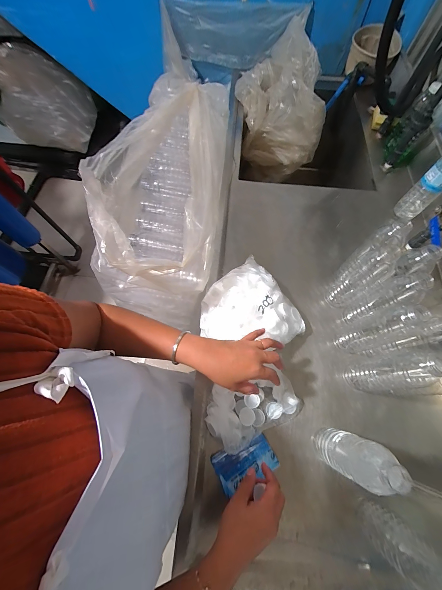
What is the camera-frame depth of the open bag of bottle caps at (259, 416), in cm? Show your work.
Opposite edges: (209, 430), (289, 380)
Physical size parallel to the image plane ≈ 18.9 cm
Size in pixels = √((289 − 209)² + (430 − 380)²) = 94 px
Focal length ≈ 240 px
Distance from the camera = focal length × physical size ÷ size in pixels = 240 × 18.9 ÷ 94 = 48.3 cm
